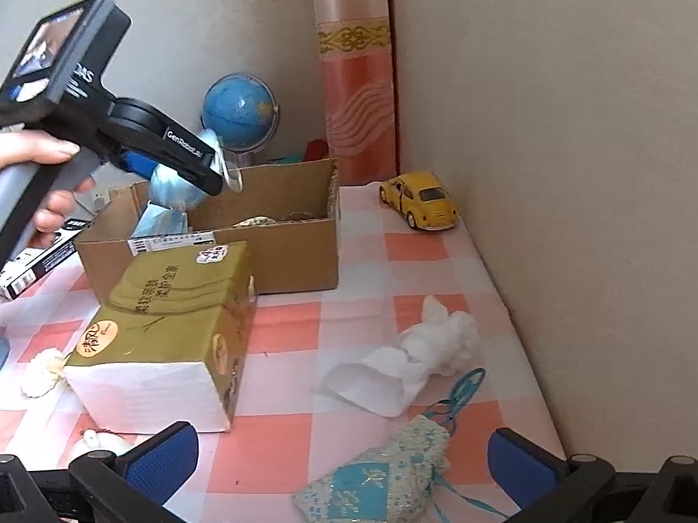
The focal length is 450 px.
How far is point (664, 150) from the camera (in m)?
0.128
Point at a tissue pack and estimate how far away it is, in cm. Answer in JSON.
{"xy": [160, 356], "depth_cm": 22.6}
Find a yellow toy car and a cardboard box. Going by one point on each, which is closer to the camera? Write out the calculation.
Yellow toy car: pixel (415, 194), depth ≈ 43.0 cm
Cardboard box: pixel (294, 255), depth ≈ 34.2 cm
Comparison: 34.2 < 43.0
Closer to the camera: cardboard box
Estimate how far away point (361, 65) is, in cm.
78.7
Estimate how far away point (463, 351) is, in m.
0.263
